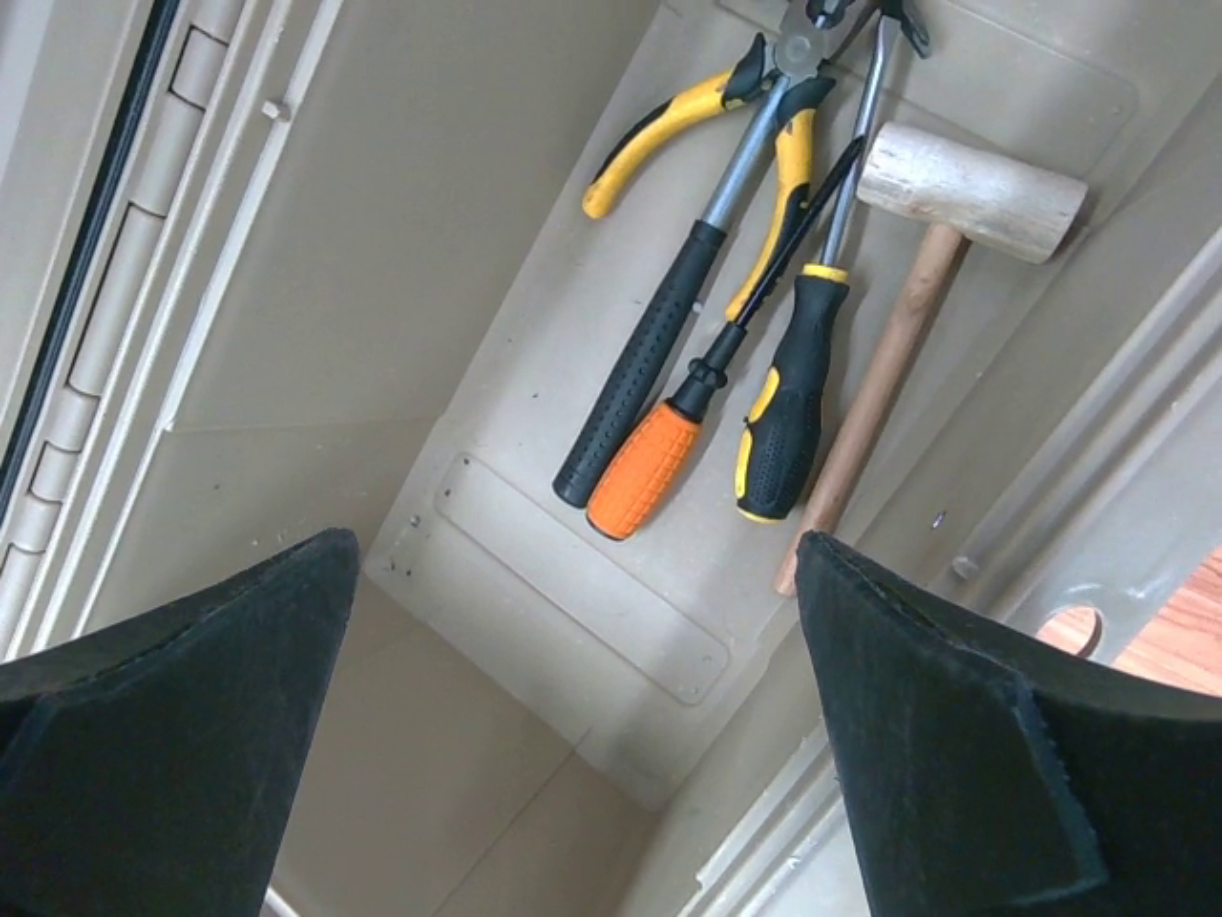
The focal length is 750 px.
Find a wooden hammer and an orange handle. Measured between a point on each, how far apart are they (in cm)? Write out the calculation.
Wooden hammer: pixel (999, 201), depth ~ 25.4 cm
Orange handle: pixel (646, 463), depth ~ 31.3 cm
Gap across the image ~ 15.0 cm
Depth gap = 31.3 - 25.4 = 5.9 cm
Straight-line distance = sqrt(gap across the image**2 + depth gap**2) = sqrt(15.0**2 + 5.9**2) = 16.1 cm
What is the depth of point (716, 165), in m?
0.310
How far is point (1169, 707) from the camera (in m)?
0.063
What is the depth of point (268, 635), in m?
0.112
